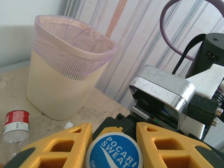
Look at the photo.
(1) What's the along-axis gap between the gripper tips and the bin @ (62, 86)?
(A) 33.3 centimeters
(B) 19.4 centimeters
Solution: A
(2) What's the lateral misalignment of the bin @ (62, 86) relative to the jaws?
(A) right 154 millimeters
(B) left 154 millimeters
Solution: B
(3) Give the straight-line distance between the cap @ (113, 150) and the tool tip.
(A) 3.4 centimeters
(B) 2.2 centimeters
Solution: B
